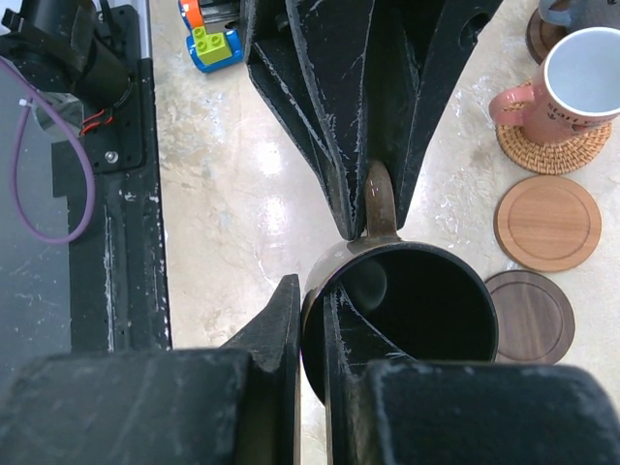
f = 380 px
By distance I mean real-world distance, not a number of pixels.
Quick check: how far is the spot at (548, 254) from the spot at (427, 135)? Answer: 28.7 cm
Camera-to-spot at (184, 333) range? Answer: 39.3 cm
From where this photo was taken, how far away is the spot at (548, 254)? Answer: 34.1 cm
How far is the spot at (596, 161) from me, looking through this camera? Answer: 35.1 cm
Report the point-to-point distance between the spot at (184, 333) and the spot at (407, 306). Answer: 28.9 cm
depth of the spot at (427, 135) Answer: 11.8 cm
